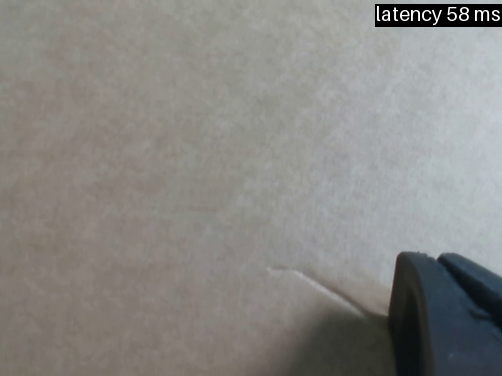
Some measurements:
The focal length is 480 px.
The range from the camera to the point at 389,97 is 18.9 cm.
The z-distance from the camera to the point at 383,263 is 16.0 cm.
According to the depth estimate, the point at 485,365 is 7.3 cm from the camera.
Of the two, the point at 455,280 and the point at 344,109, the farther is the point at 344,109.
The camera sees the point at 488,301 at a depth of 9.3 cm.
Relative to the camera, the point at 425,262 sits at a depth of 11.3 cm.
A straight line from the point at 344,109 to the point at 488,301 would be 10.5 cm long.
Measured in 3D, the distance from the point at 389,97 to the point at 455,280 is 10.3 cm.
